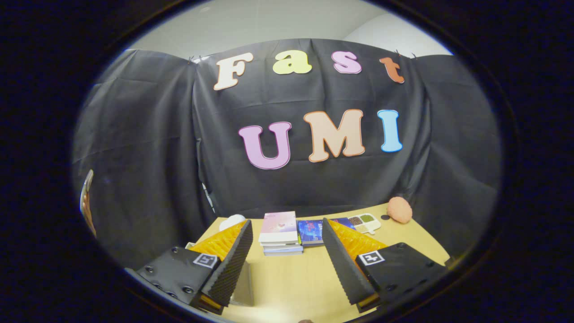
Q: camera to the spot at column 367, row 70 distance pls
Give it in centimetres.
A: 66.0 centimetres.
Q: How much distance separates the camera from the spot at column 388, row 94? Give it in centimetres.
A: 68.7 centimetres.
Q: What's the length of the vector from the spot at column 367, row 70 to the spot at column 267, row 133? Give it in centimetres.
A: 83.7 centimetres.
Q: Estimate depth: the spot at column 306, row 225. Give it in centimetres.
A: 60.3 centimetres.
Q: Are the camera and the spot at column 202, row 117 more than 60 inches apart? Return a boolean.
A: False
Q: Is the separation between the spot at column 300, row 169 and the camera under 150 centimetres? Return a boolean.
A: True
